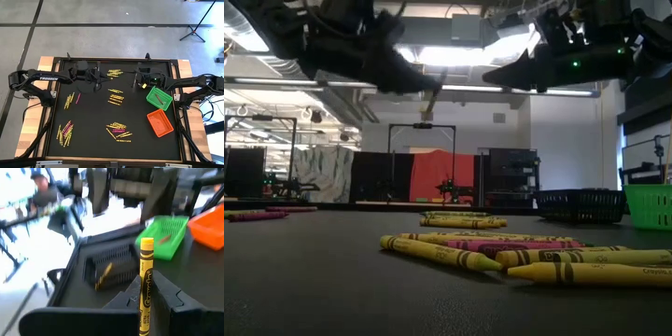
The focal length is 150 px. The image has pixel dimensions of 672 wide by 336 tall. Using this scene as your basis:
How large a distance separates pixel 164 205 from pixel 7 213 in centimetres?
253.4

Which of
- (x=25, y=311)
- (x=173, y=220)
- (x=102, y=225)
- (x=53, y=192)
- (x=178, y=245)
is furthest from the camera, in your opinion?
(x=53, y=192)

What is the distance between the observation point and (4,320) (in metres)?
1.70

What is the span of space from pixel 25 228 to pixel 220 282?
3.51m

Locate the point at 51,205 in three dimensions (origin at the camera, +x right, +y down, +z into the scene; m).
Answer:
(-0.723, -0.559, 1.887)

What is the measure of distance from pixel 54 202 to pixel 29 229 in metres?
1.56

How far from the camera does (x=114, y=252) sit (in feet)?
1.51

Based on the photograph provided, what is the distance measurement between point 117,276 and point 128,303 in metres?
0.32

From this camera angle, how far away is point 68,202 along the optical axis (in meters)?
1.87

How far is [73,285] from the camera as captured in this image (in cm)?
46.1

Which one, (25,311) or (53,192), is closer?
(25,311)

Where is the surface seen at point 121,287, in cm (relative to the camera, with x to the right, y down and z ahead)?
(2.4, 9.2, 38.9)

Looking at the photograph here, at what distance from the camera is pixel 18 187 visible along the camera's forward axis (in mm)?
2860

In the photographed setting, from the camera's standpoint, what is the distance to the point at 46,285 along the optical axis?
1.97 meters

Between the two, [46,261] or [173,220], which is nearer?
[173,220]

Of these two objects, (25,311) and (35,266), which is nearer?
(25,311)

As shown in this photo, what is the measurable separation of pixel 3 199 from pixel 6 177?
0.40 m

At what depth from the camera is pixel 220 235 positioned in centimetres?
34.2

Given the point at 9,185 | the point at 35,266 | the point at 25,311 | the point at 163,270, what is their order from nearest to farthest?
the point at 163,270, the point at 25,311, the point at 35,266, the point at 9,185

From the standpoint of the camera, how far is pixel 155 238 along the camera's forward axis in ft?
1.66

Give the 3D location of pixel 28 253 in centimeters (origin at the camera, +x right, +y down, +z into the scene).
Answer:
(-154.7, 3.1, 293.6)

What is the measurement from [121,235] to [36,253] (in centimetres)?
265.9

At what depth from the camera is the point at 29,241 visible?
3337 millimetres
